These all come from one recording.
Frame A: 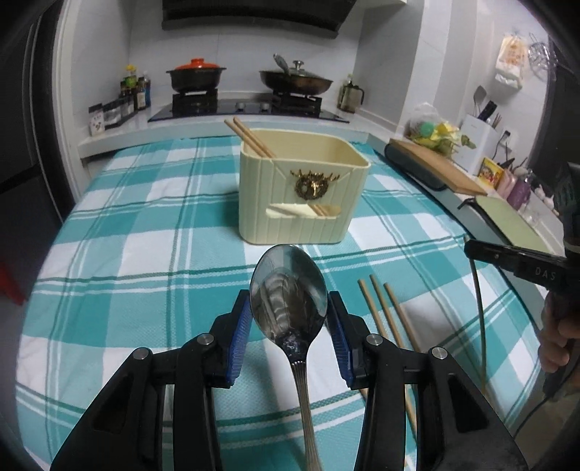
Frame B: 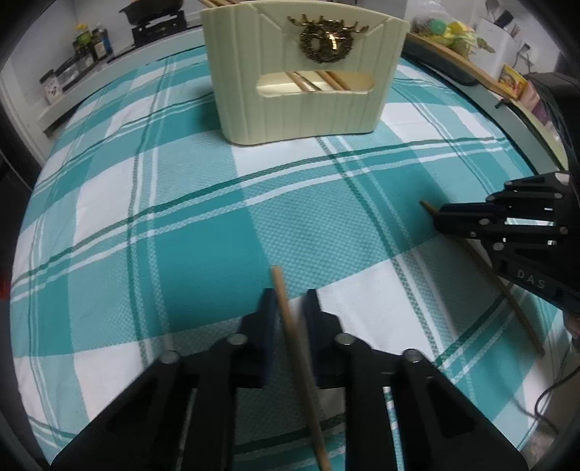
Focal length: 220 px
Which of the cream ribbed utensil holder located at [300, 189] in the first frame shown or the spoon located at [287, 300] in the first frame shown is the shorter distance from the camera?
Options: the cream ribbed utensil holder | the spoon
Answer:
the spoon
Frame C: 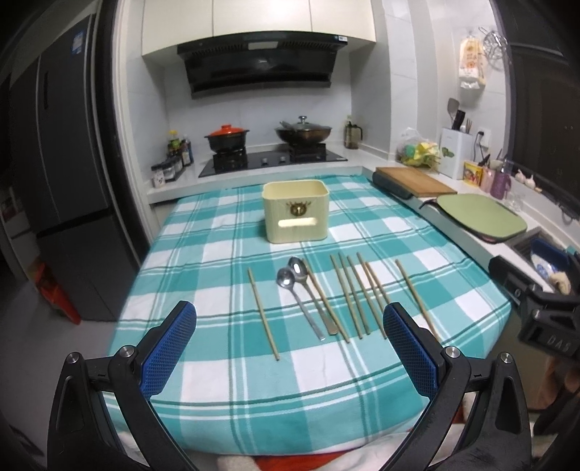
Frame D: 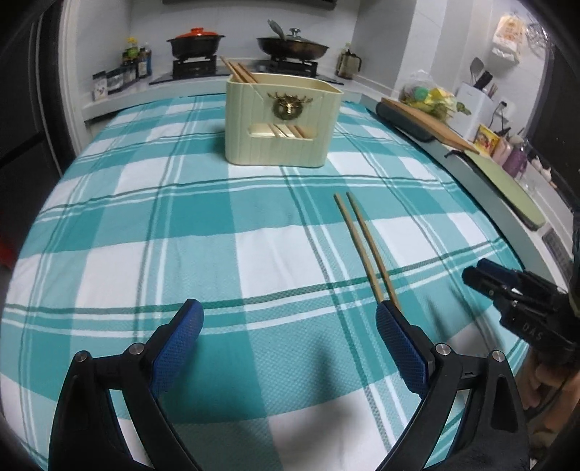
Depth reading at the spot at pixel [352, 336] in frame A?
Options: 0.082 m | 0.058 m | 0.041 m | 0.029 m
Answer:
0.082 m
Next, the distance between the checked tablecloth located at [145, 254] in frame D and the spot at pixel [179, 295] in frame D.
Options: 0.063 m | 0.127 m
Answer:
0.063 m
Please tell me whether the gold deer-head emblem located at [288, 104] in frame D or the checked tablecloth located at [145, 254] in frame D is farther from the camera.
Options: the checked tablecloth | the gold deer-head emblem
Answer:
the gold deer-head emblem
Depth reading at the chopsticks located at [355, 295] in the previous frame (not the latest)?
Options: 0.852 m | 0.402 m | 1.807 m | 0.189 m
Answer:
0.402 m
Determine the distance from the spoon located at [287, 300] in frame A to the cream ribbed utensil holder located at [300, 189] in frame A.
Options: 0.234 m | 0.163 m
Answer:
0.163 m
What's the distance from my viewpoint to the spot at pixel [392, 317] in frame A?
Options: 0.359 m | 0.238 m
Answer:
0.238 m
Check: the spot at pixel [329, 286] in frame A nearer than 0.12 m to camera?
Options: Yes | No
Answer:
No
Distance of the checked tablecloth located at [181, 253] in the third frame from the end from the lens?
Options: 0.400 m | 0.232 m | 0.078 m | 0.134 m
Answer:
0.134 m
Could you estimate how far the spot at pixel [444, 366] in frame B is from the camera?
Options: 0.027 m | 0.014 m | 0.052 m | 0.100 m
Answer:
0.100 m
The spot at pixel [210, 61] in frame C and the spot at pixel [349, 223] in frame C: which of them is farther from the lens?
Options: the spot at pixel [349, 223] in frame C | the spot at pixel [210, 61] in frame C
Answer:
the spot at pixel [210, 61] in frame C
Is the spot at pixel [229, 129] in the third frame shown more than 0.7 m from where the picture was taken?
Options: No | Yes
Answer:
Yes
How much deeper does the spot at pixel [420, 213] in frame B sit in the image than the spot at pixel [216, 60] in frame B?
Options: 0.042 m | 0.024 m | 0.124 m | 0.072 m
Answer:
0.042 m
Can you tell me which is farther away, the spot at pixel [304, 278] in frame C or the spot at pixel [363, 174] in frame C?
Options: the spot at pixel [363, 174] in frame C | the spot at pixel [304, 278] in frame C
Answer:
the spot at pixel [363, 174] in frame C
